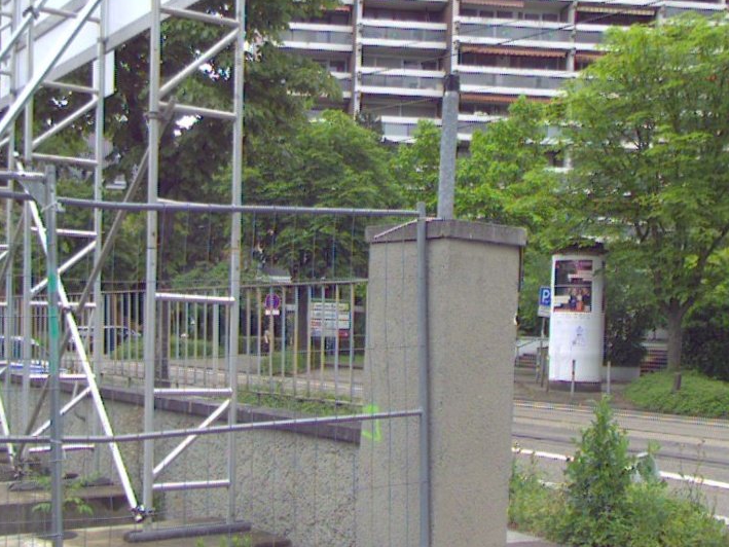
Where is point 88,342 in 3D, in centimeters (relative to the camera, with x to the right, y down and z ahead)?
(-201, 48, 720)

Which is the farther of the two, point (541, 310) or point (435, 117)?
point (541, 310)

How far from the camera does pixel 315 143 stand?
133 ft

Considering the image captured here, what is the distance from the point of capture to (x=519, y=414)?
63.1 feet

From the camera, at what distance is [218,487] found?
5718mm

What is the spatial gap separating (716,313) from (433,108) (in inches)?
1134

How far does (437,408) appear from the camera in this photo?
465 centimetres

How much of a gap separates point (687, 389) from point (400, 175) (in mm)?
29733

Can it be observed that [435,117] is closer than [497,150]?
Yes

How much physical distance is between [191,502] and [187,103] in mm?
2512

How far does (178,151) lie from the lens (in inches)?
618

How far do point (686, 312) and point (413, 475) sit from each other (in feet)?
98.6

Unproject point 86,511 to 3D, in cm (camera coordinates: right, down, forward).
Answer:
(-192, 157, 676)

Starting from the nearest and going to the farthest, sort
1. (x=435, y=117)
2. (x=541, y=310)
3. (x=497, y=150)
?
(x=435, y=117), (x=541, y=310), (x=497, y=150)

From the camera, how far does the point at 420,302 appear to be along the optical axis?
4715 millimetres

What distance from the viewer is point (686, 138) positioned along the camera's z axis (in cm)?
2647

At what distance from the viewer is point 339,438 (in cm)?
524

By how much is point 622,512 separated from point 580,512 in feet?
1.06

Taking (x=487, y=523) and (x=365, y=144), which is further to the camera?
(x=365, y=144)

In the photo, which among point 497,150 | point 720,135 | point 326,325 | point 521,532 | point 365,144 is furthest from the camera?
point 497,150

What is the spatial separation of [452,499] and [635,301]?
31514 mm

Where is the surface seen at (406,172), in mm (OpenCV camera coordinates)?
(2021, -4914, 52563)

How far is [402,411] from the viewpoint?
474cm
